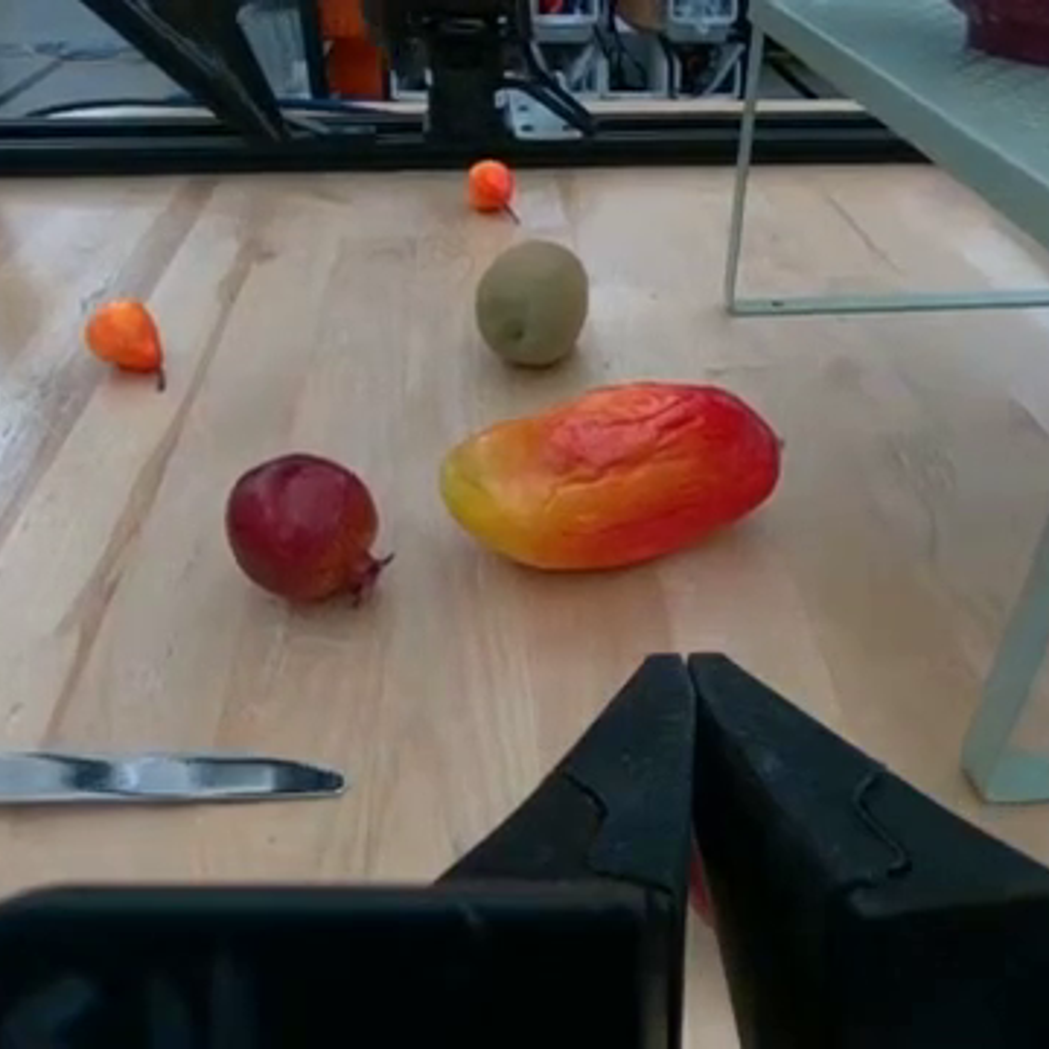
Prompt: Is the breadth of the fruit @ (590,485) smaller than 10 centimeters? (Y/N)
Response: Y

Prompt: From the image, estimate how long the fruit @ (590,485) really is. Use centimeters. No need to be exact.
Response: 11

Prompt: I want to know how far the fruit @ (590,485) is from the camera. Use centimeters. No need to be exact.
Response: 31

